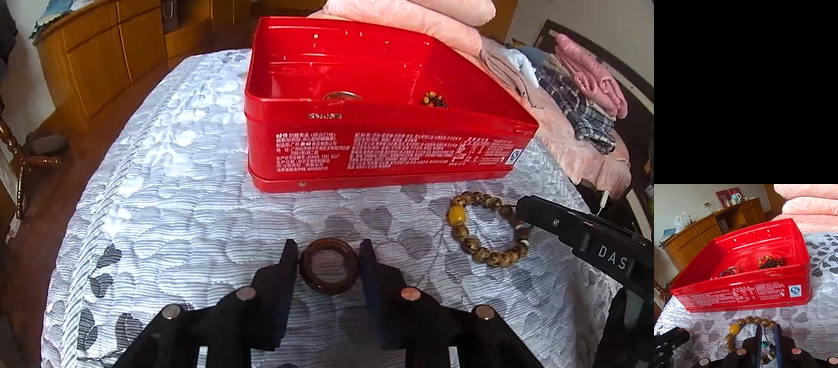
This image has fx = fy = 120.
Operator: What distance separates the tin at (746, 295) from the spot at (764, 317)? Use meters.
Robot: ~0.041 meters
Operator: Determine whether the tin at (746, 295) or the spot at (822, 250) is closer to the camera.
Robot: the tin at (746, 295)
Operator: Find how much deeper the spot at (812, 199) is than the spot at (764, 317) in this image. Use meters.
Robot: ~0.458 meters
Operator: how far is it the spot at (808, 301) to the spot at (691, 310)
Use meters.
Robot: ~0.217 meters
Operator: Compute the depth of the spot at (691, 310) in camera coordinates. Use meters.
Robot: ~0.228 meters
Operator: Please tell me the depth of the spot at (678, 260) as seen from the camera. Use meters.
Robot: ~1.485 meters
